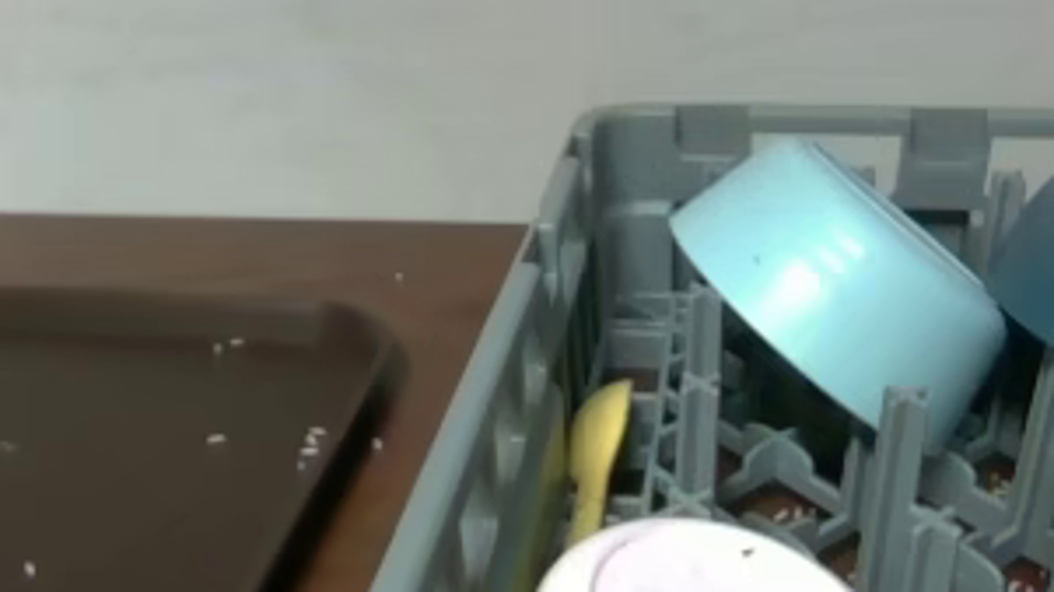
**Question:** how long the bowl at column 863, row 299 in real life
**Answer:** Approximately 10.2 cm

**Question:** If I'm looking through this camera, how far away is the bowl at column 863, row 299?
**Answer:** Approximately 33.0 cm

